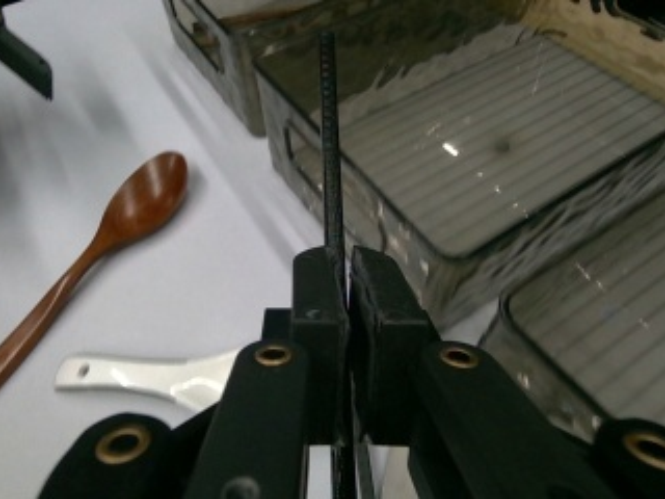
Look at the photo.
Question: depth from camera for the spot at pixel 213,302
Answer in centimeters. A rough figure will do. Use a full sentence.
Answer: Seen from the camera, the spot at pixel 213,302 lies at a depth of 24 cm.

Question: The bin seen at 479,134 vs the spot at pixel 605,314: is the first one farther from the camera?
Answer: yes

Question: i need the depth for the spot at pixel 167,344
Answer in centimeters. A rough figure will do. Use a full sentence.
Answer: The range from the camera to the spot at pixel 167,344 is 22 cm.

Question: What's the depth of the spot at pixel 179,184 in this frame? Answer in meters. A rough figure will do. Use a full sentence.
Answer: The estimated depth of the spot at pixel 179,184 from the camera is 0.26 m.

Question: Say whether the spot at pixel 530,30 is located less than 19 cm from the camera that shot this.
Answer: no

